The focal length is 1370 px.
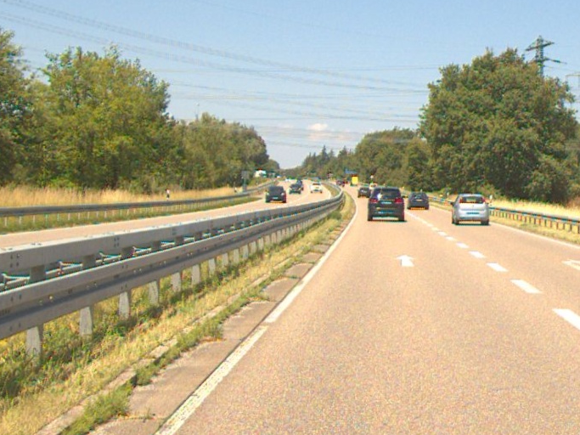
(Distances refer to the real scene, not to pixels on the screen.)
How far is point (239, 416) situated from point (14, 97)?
7042 centimetres

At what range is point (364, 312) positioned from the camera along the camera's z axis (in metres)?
17.7

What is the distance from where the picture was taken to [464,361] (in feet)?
41.0

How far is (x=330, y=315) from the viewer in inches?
679

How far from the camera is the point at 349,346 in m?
13.8

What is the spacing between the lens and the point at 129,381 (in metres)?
10.5

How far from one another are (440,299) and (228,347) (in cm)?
659

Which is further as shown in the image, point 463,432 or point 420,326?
point 420,326

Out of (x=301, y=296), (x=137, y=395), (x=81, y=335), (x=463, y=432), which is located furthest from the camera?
(x=301, y=296)

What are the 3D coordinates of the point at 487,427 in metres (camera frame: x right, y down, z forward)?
(1.30, 1.32, 9.00)

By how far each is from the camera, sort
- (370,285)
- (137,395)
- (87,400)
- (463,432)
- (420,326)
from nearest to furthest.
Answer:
1. (463,432)
2. (87,400)
3. (137,395)
4. (420,326)
5. (370,285)

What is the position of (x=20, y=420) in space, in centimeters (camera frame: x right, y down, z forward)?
(-159, 115, 843)

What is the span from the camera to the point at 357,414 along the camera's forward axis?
9559mm

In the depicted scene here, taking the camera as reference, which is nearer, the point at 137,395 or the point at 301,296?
the point at 137,395

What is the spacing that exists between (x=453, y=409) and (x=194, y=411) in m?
1.83

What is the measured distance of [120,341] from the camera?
12.9 m

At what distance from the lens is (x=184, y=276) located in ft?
64.8

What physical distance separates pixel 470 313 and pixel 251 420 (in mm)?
8623

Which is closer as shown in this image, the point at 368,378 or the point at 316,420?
the point at 316,420

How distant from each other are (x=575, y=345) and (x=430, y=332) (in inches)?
74.1

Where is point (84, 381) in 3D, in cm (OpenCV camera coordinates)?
(-151, 116, 1041)

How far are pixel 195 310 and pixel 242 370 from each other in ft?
14.5

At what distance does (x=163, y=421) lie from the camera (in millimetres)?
9389
